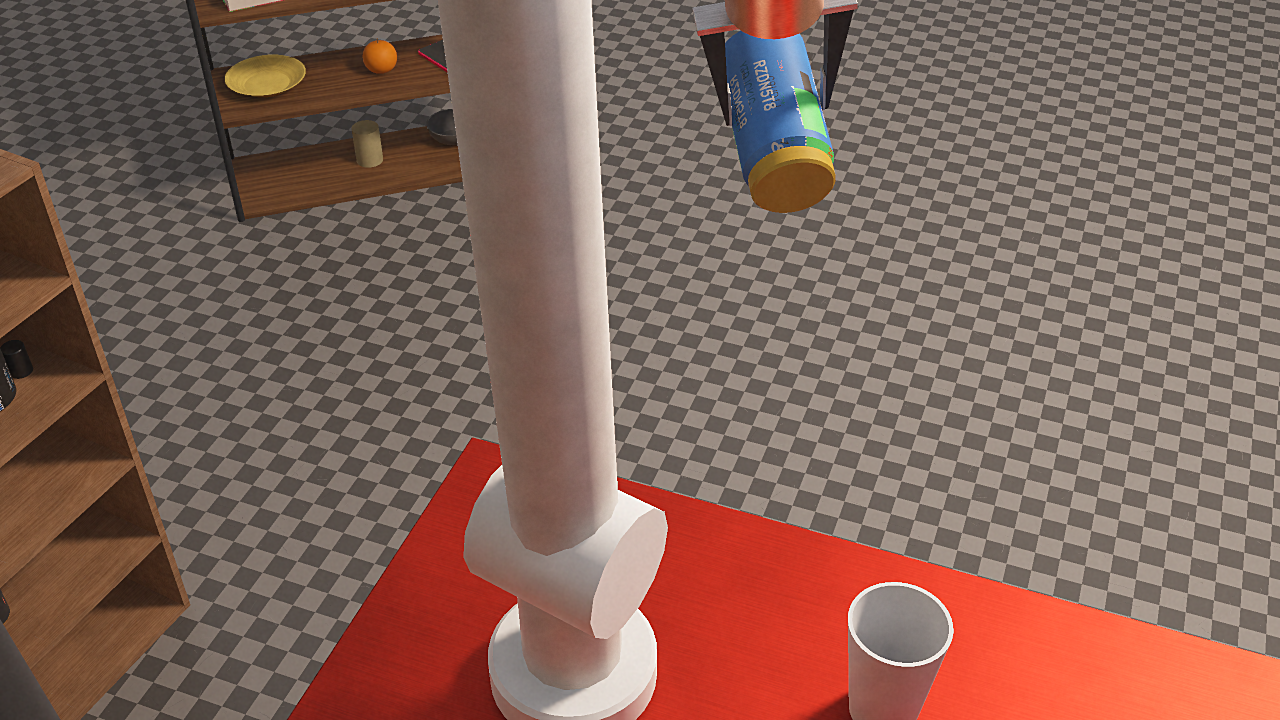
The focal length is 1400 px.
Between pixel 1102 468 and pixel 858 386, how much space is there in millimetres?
411

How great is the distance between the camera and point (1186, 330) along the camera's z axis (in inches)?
96.83

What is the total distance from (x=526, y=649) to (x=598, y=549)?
15.3 cm

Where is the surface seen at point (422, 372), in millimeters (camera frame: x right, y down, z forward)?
(-370, 21, 2379)

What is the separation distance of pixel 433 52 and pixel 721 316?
799 millimetres

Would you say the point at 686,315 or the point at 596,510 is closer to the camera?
the point at 596,510

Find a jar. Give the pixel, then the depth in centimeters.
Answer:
(778, 123), 98.3 centimeters

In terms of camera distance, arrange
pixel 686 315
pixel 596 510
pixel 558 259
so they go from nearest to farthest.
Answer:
pixel 558 259, pixel 596 510, pixel 686 315

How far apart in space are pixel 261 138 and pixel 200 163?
140mm

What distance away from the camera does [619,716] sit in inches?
40.61

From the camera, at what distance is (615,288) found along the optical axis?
2.55 meters

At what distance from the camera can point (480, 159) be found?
0.72 meters

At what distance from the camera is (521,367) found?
0.81 meters

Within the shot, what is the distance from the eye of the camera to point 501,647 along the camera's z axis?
1064 millimetres

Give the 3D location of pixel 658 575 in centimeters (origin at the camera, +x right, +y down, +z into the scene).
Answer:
(1.5, 17.9, 116.1)

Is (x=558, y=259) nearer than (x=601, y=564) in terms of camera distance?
Yes

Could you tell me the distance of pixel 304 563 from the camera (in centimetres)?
206.7

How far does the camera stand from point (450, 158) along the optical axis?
9.320ft
